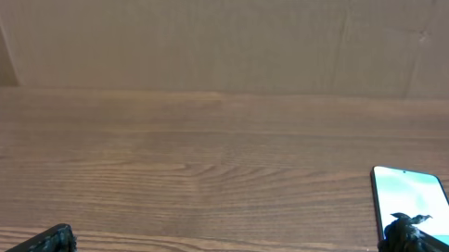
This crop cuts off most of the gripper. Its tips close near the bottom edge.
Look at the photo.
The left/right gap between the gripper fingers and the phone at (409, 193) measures 0.216 m to the right.
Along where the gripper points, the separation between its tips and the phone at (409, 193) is 0.209 m.
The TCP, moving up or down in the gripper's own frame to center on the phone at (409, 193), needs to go 0.140 m down.
